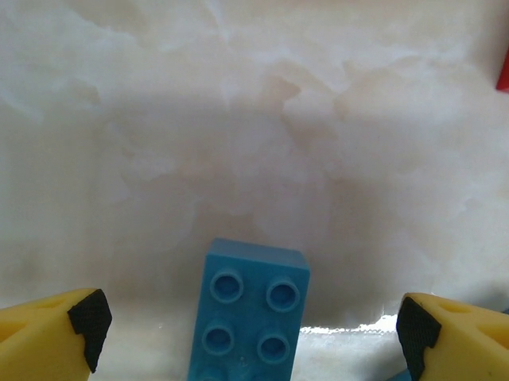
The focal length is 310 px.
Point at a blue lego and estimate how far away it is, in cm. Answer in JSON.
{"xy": [253, 283], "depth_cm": 9.2}
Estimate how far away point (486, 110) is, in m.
0.106
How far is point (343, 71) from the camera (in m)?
0.106
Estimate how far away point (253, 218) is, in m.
0.110
